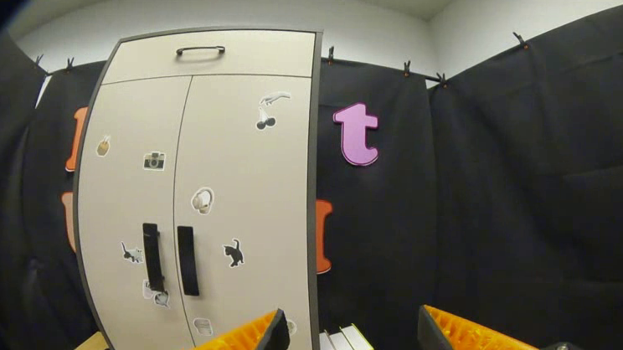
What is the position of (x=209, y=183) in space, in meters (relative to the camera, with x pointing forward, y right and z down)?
(0.520, -0.208, 0.018)

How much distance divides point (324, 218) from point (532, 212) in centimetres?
84.3

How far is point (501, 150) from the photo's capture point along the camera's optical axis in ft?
2.927

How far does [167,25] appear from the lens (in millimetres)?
1690

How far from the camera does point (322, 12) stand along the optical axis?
191.6 cm

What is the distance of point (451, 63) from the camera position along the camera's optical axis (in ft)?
5.077

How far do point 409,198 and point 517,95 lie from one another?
73.8cm

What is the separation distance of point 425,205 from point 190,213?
41.66 inches

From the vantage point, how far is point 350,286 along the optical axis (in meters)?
1.104

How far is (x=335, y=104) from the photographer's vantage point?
1.210m

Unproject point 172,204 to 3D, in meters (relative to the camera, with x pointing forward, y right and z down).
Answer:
(0.501, -0.289, 0.065)

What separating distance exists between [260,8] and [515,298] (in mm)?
2761

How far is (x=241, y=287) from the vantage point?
1.633 feet

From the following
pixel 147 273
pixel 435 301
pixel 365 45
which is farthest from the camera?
pixel 365 45

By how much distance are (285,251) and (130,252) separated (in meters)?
0.354

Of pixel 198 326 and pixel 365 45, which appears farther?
pixel 365 45

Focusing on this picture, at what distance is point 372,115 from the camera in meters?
1.258

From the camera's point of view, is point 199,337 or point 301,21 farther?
point 301,21

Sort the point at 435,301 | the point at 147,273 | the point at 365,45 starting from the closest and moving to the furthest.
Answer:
1. the point at 147,273
2. the point at 435,301
3. the point at 365,45

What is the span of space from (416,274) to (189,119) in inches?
46.85

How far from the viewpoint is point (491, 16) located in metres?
1.129

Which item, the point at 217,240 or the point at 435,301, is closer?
the point at 217,240

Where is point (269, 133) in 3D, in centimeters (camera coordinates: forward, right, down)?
(55.7, -9.1, -9.9)
